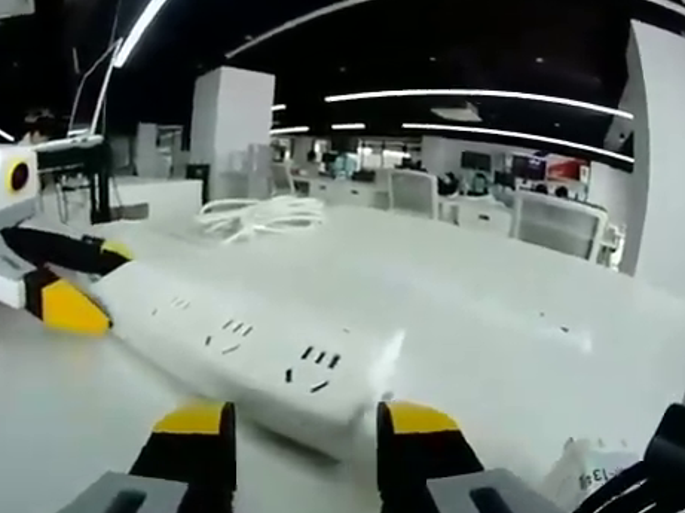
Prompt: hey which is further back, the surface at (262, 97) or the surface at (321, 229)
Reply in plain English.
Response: The more distant is the surface at (262, 97).

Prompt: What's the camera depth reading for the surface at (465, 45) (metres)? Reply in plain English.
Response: It's roughly 2.954 meters from the lens.

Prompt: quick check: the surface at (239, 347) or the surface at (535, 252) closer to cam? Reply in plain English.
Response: Closer: the surface at (239, 347)

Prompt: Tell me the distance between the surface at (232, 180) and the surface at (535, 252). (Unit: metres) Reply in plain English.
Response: Estimated: 4.338 meters.

